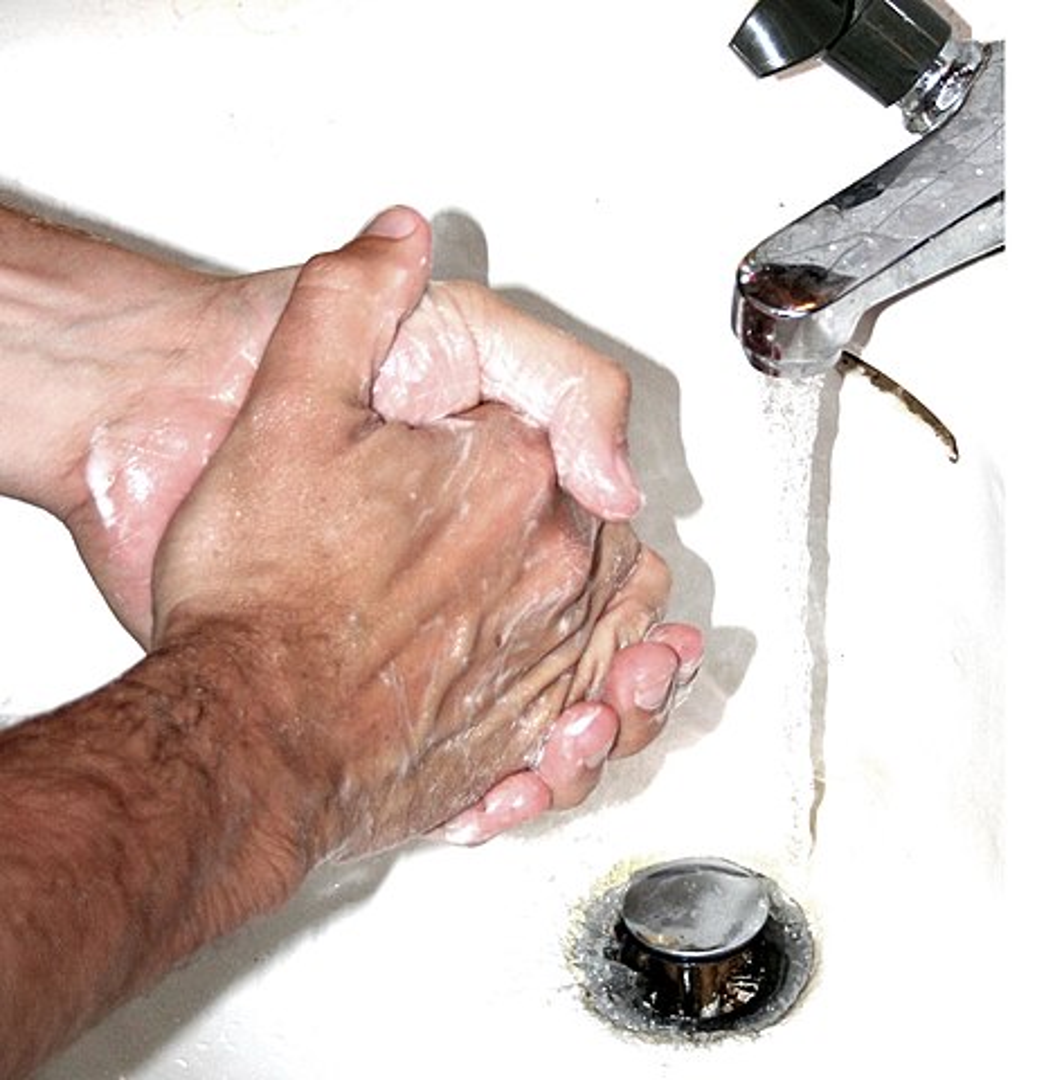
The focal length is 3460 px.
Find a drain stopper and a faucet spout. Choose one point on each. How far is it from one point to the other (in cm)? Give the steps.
Drain stopper: pixel (693, 950), depth ≈ 97.6 cm
Faucet spout: pixel (882, 228), depth ≈ 79.5 cm
Offset in the image plane ≈ 19.0 cm
Depth offset = 97.6 - 79.5 = 18.1 cm
Straight-line distance = √(offset in the image plane² + depth offset²) = √(19.0² + 18.1²) = 26.2 cm
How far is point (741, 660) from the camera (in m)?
1.019
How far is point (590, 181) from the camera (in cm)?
98.7
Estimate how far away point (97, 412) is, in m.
0.925
